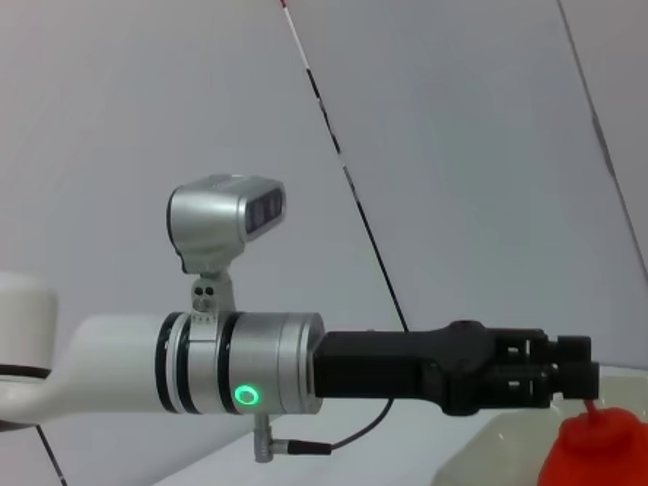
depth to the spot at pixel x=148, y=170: 910 millimetres.
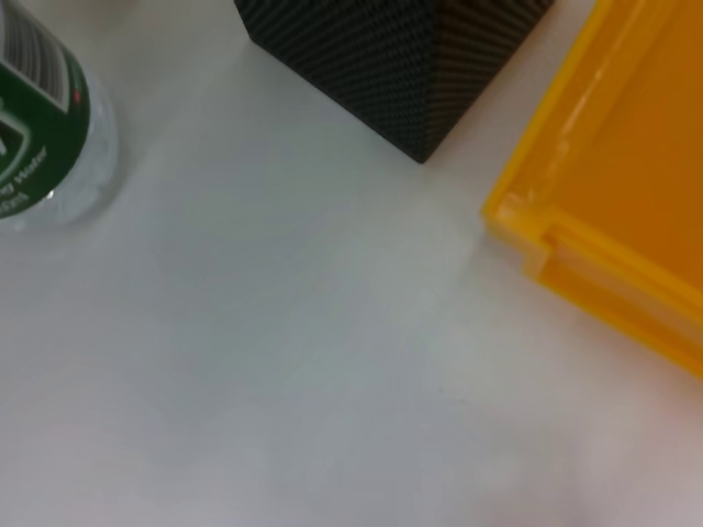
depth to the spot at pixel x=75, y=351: 204 millimetres.
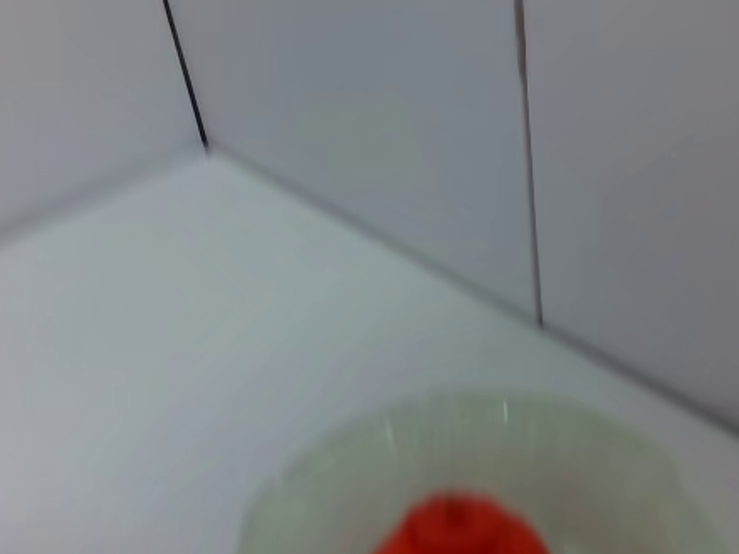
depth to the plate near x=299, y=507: 487 millimetres.
